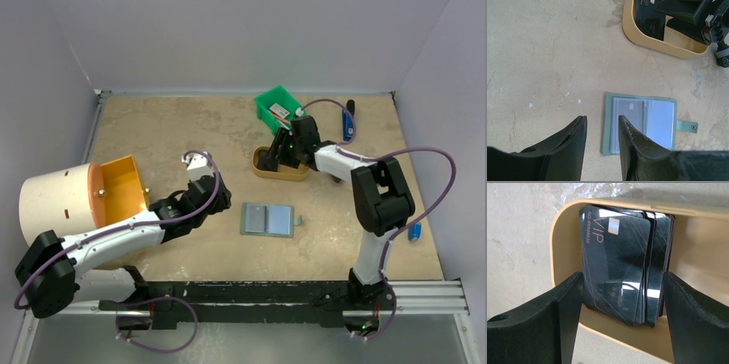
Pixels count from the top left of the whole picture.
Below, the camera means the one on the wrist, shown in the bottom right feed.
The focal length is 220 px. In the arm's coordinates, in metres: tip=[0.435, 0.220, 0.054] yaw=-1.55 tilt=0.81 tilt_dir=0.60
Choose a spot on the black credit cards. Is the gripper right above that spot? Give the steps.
Black credit cards: pixel (624, 264)
Where the gripper would land: (630, 271)
Gap right in the picture ≈ -0.005 m
Gap up in the picture ≈ 0.004 m
Picture right, in the arm's axes = (cos(yaw), sin(yaw)) = (cos(-1.55), sin(-1.55)) = (0.021, -1.000)
Picture up, in the arm's axes = (-sin(yaw), cos(yaw)) = (1.000, 0.021)
Move = gap right · picture right + gap up · picture up = -0.005 · (0.021, -1.000) + 0.004 · (1.000, 0.021) = (0.004, 0.005) m
Goal = tip + move = (0.435, 0.220) + (0.004, 0.005) = (0.439, 0.225) m
Distance to move = √(0.004² + 0.005²) = 0.006 m
Lined up (within 0.02 m)? 0.006 < 0.02, so yes
